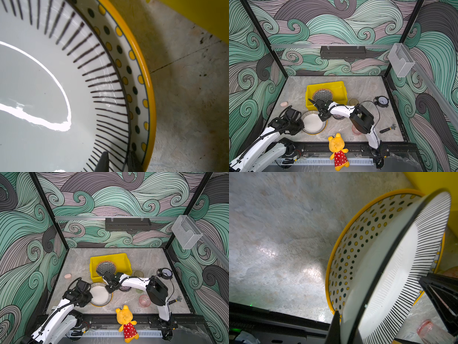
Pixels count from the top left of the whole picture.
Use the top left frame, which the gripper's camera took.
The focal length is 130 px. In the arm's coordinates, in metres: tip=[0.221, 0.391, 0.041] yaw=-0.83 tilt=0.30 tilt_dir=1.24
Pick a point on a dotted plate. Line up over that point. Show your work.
Dotted plate: pixel (139, 77)
Going straight down, the gripper lands at: (117, 153)
Gap right in the picture ≈ 0.015 m
Gap up in the picture ≈ 0.058 m
Picture right, in the arm's axes = (cos(yaw), sin(yaw)) = (cos(-0.83), sin(-0.83)) = (0.675, -0.738)
Picture up, in the arm's axes = (-sin(yaw), cos(yaw)) = (0.738, 0.675)
Move = gap right · picture right + gap up · picture up = 0.015 · (0.675, -0.738) + 0.058 · (0.738, 0.675) = (0.053, 0.028) m
Goal = tip + move = (0.221, 0.391) + (0.053, 0.028) = (0.274, 0.419) m
Distance to move = √(0.053² + 0.028²) = 0.060 m
Lined up before moving (within 0.02 m)? 0.060 ≥ 0.02, so no
